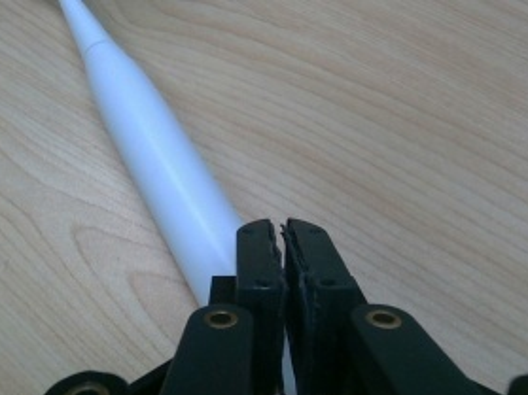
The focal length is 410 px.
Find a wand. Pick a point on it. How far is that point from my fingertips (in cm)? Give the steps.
Where the fingertips would meet: at (276, 250), depth ≈ 11.2 cm
Wand: at (156, 157), depth ≈ 14.3 cm
Forward = object depth - fingertip depth = 14.3 - 11.2 = 3.1 cm
Right of the fingertips ≈ -3.9 cm
Down from the fingertips ≈ -3.0 cm
Straight-line distance = sqrt(forward^2 + right^2 + down^2) = sqrt(3.1^2 + (-3.9)^2 + (-3.0)^2) = 5.8 cm
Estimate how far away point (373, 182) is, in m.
0.158
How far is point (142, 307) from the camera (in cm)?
13.9
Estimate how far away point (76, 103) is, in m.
0.175
